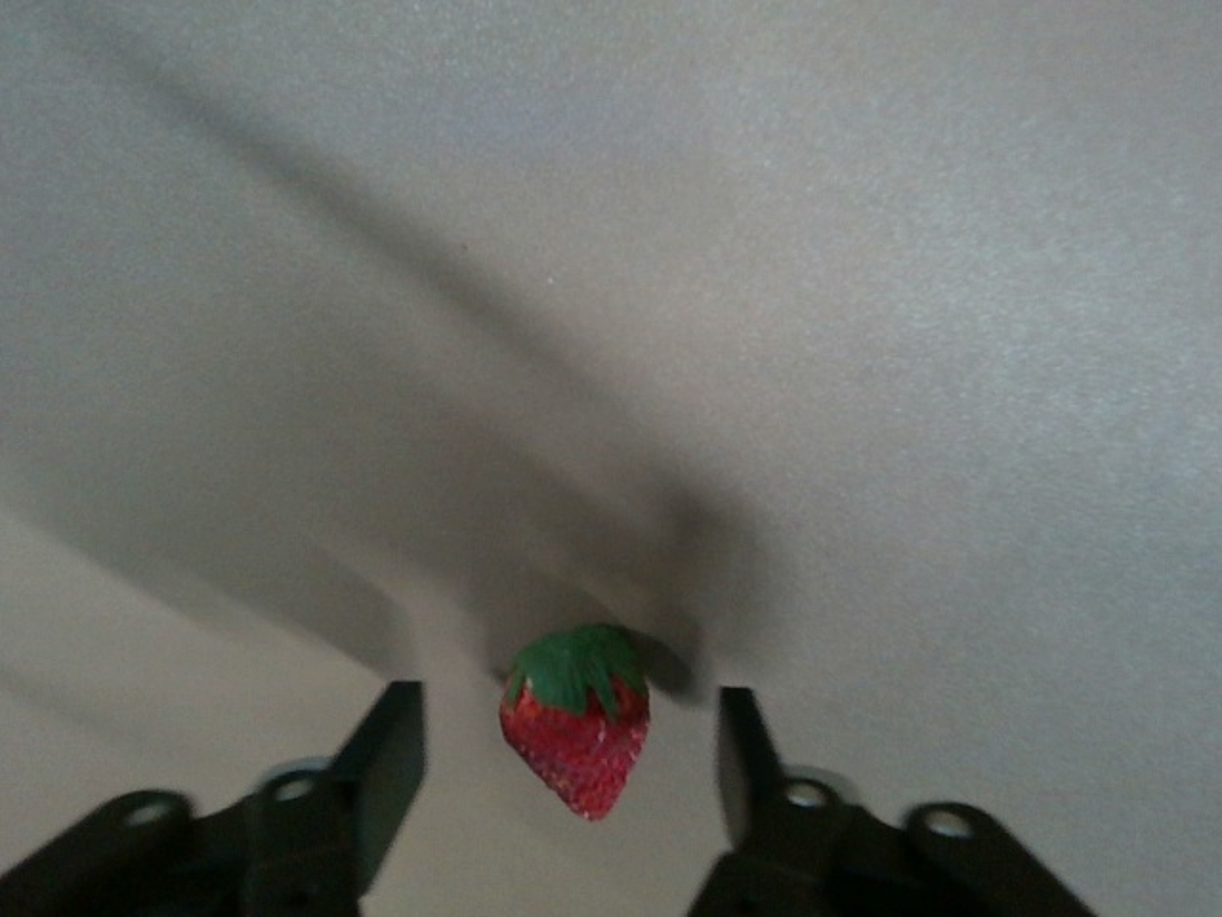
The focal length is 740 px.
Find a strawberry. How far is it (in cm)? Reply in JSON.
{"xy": [575, 705], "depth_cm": 14.9}
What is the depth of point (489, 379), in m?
0.145
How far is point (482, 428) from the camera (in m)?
0.149
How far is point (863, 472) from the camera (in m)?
0.144
